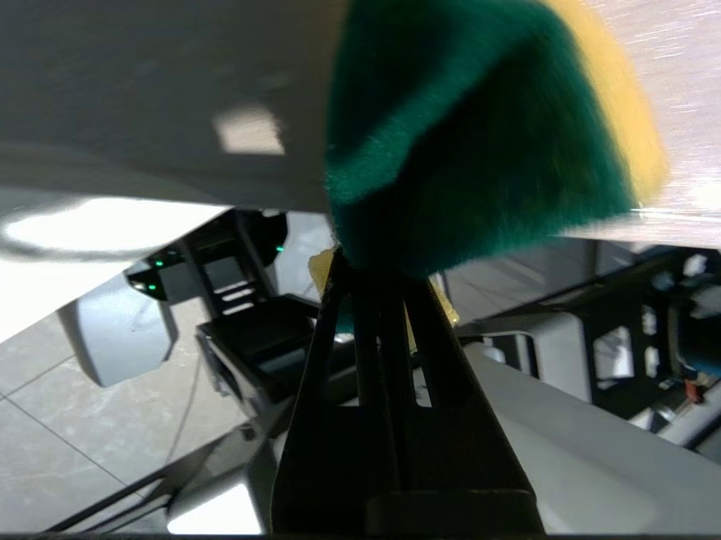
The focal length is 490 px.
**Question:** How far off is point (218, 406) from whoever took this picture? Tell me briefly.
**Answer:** Its depth is about 137.3 cm.

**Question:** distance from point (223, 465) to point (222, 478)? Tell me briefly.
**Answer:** Approximately 1.4 cm.

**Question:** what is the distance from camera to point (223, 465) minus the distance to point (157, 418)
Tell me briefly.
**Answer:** Estimated -96.1 cm.

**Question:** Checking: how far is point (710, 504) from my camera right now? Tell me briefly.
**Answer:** I'd say 23.3 cm.

